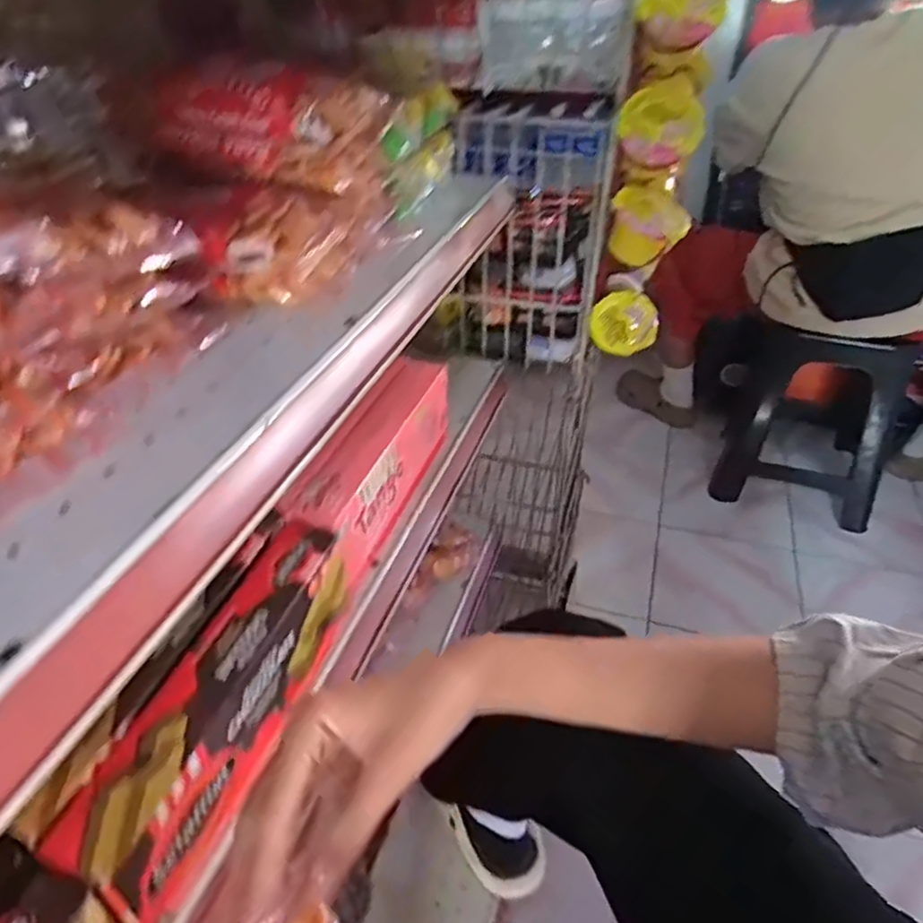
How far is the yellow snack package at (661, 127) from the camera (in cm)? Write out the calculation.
Edge pixels: (662, 79), (662, 167)
True size ≈ 7.9 cm
Size in the image = 167 - 79 = 88 px
Focal length ≈ 660 px
Depth = focal length × true size / size in the image = 660 × 7.9 / 88 = 59.2 cm
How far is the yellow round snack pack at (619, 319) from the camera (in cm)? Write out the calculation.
Edge pixels: (589, 323), (659, 323)
True size ≈ 7.3 cm
Size in the image = 659 - 589 = 70 px
Depth = focal length × true size / size in the image = 660 × 7.3 / 70 = 68.8 cm
